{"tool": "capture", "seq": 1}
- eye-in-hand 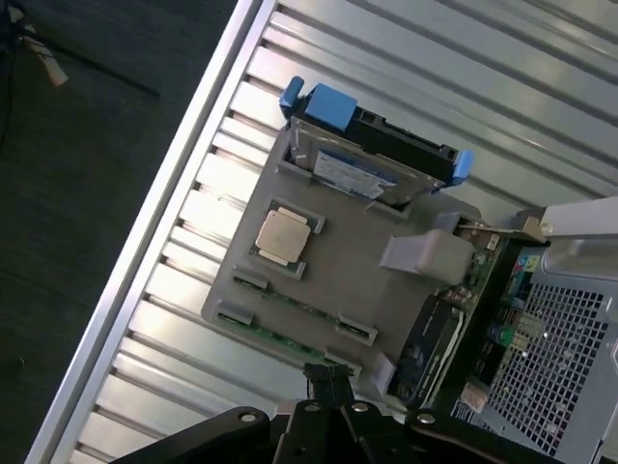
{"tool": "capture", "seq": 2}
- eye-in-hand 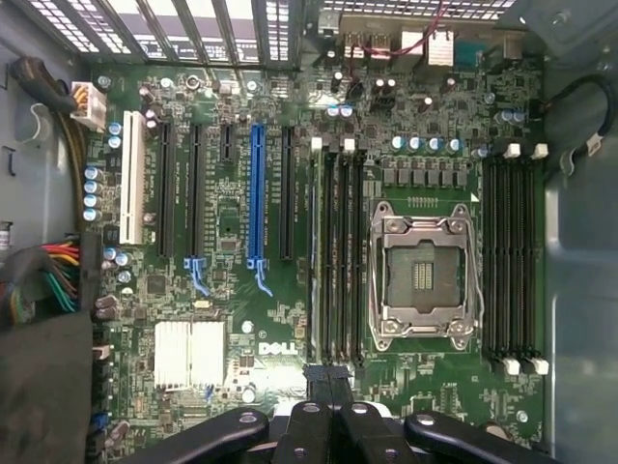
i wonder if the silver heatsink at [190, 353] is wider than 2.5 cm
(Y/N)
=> Y
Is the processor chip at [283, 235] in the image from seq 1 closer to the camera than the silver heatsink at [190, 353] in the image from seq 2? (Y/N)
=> N
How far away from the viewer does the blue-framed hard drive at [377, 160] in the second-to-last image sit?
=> 23.3 cm
